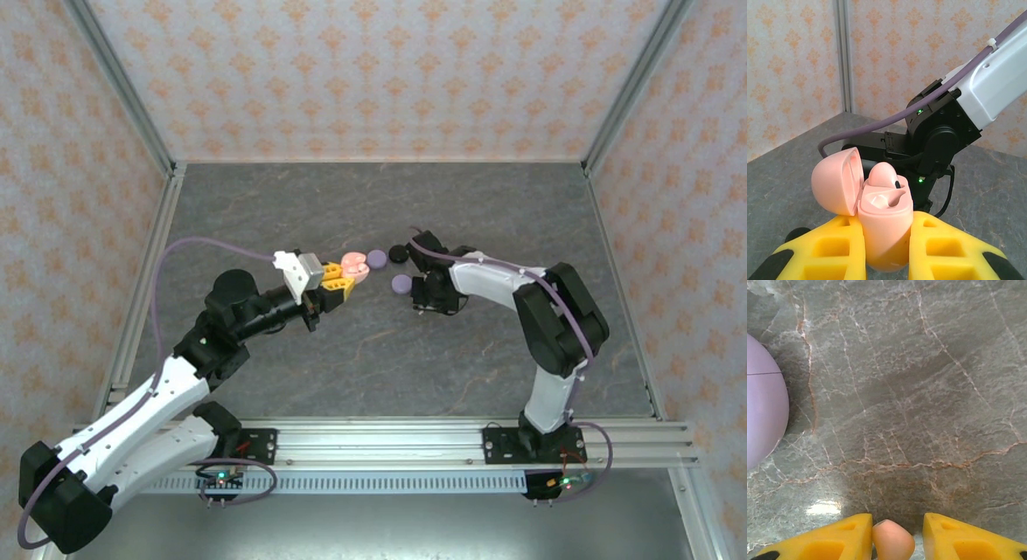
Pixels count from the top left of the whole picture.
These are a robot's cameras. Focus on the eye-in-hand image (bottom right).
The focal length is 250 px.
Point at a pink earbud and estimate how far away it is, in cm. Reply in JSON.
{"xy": [893, 545], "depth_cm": 8.7}
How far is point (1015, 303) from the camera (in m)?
0.072
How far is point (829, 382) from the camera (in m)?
0.084
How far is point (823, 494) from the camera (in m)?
0.095
